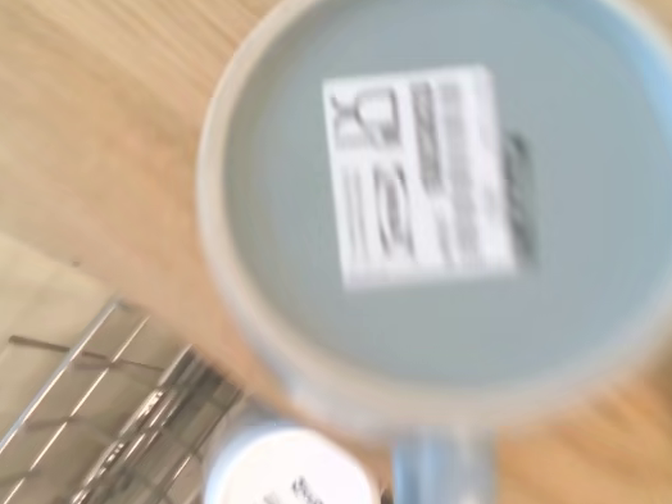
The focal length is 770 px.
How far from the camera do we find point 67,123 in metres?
0.213

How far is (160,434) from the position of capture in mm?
486

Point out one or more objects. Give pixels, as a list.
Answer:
- mug (444, 163)

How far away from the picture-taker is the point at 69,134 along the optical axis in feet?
0.697

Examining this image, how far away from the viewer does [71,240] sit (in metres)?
0.209

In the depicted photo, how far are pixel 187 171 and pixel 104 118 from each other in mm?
28

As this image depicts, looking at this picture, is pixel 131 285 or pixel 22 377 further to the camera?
pixel 22 377

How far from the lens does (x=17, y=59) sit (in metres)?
0.215

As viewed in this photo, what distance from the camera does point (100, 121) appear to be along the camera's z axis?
0.213 m

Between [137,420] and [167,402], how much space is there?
0.021 m

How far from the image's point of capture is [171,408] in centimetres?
48.4

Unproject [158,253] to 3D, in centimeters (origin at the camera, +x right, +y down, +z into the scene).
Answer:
(-4.8, 0.0, 20.9)

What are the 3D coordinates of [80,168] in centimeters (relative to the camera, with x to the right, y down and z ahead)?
(-7.0, -2.3, 21.1)

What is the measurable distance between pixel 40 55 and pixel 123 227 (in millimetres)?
54

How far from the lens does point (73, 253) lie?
0.209m

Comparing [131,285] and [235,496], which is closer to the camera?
[131,285]
